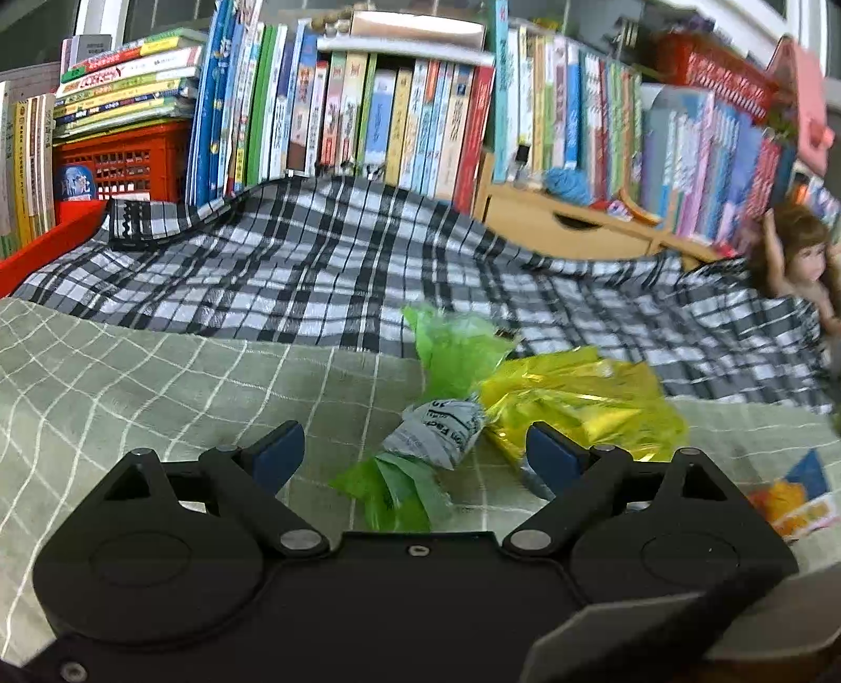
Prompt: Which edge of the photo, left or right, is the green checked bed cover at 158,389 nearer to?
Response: left

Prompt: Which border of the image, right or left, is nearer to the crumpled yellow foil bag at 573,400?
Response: right

